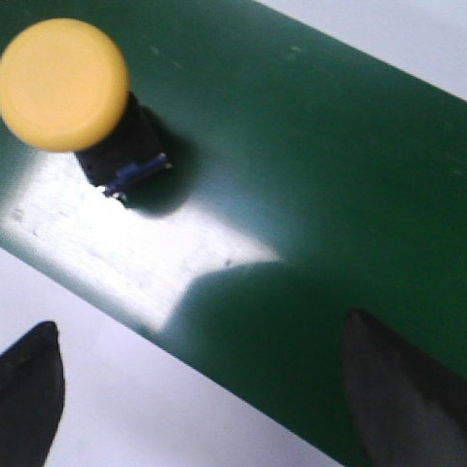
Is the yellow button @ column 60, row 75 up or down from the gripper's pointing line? Move up.
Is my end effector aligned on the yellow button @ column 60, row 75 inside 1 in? No
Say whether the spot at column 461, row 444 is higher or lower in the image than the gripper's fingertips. The spot at column 461, row 444 is lower in the image.
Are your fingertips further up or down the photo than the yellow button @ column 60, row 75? In the photo, the fingertips appear further down.
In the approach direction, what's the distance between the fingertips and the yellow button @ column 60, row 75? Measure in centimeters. Something like 3.5 cm.
